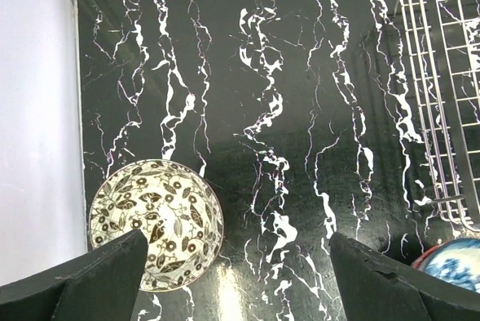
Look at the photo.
To tow the brown-patterned bowl at 157,196 toward the nearer side edge of the picture, do you pull it right?
No
The blue-flowered bowl at 468,263 sits toward which compass direction, east or west, if this photo was taken with the camera level and looking south?
West
For someone behind the camera facing the same way, is the blue-flowered bowl at 468,263 on their left-hand side?
No
Suppose the robot wants the brown-patterned bowl at 157,196 to leave its view as fast as possible. Should it rotate the camera left or right?
Right
